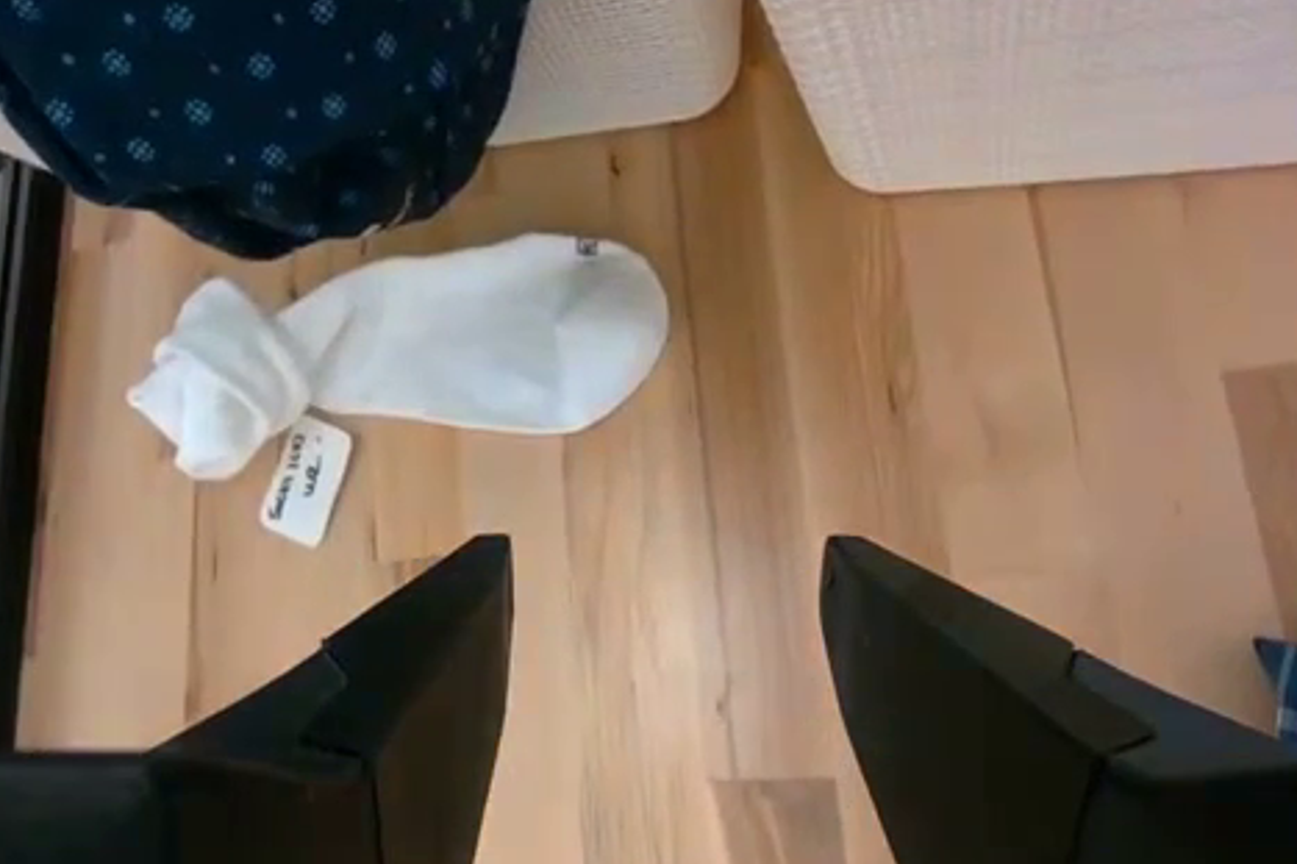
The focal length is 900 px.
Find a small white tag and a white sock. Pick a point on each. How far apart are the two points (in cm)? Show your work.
Small white tag: at (315, 451), depth ≈ 38.0 cm
White sock: at (492, 340), depth ≈ 36.1 cm
Difference in the image plane ≈ 8.9 cm
Depth difference = 38.0 − 36.1 = 1.9 cm
Straight-line distance = √(difference in the image plane² + depth difference²) = √(8.9² + 1.9²) = 9.1 cm
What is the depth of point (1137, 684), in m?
0.068
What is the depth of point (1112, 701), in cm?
6.5
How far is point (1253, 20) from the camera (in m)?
0.195
